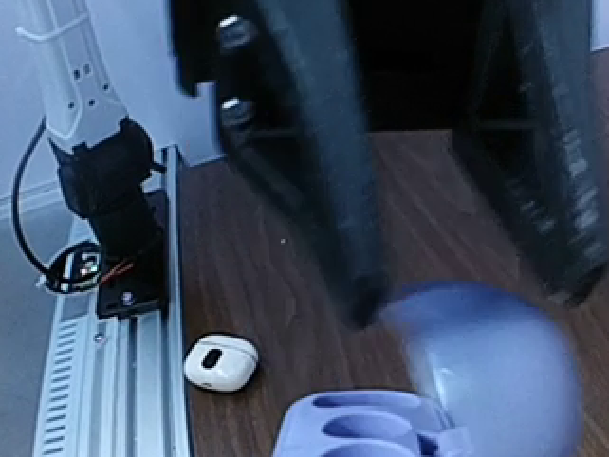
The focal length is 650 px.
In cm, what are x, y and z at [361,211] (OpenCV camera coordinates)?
(0.8, -0.2, 9.1)

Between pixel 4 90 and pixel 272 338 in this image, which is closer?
pixel 272 338

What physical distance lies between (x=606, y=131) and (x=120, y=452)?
559mm

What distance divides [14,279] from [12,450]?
9.55 inches

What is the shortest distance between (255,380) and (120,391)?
0.365 feet

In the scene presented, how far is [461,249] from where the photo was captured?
537 mm

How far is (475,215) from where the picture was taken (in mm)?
567

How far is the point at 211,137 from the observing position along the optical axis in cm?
83.1

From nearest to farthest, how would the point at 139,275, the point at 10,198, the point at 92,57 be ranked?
the point at 92,57 → the point at 139,275 → the point at 10,198

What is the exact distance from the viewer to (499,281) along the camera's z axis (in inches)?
19.40

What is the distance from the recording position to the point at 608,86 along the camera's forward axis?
702 mm

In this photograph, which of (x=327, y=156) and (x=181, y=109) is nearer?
(x=327, y=156)

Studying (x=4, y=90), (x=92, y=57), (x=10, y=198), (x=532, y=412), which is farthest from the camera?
(x=10, y=198)

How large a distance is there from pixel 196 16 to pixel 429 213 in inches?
18.46

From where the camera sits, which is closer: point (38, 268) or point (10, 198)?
point (38, 268)

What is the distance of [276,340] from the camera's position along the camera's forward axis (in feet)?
1.64

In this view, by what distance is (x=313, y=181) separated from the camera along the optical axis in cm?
9.5

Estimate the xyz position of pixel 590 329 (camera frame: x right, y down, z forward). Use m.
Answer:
(0.205, 0.076, 0.430)

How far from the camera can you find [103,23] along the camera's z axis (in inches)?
28.44

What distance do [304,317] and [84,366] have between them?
0.19m

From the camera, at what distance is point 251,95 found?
0.434ft

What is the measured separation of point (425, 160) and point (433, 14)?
53.7 cm

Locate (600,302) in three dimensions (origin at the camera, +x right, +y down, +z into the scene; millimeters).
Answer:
(220, 59, 446)
